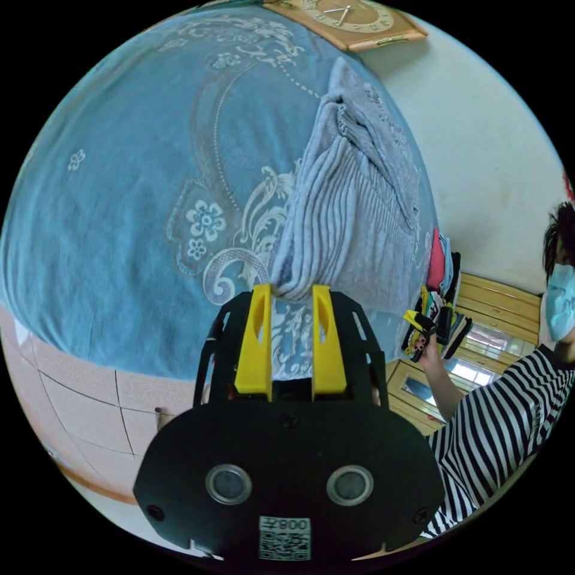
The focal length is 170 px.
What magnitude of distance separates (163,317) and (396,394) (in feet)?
8.18

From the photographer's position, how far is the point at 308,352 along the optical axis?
0.32 metres

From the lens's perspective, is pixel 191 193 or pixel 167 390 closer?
pixel 191 193

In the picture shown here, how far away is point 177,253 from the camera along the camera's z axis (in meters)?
0.15

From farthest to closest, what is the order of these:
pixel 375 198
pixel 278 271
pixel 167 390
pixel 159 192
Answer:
1. pixel 167 390
2. pixel 375 198
3. pixel 278 271
4. pixel 159 192

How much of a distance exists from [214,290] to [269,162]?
0.599 feet

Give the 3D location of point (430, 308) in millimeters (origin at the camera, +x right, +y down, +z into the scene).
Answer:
(891, 97, 843)

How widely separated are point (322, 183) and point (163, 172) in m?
0.21

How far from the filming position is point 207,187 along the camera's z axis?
0.496 feet

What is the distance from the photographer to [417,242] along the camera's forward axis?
651 mm

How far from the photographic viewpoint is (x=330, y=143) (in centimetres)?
21.2

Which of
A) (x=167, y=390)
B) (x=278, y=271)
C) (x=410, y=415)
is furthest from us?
(x=410, y=415)

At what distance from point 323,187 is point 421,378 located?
2.35 meters

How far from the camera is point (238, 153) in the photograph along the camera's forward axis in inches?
6.22

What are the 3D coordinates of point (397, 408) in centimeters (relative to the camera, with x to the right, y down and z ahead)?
(136.6, 148.1, 157.7)

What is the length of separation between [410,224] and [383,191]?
0.23 m

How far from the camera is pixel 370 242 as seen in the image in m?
0.34

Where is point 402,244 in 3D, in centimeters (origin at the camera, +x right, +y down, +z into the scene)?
(38.0, -16.3, 48.1)

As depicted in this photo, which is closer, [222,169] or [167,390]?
[222,169]

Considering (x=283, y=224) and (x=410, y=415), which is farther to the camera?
(x=410, y=415)

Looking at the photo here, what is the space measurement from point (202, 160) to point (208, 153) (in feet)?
0.04

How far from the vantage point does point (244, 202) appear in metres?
0.18

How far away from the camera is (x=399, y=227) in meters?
0.45
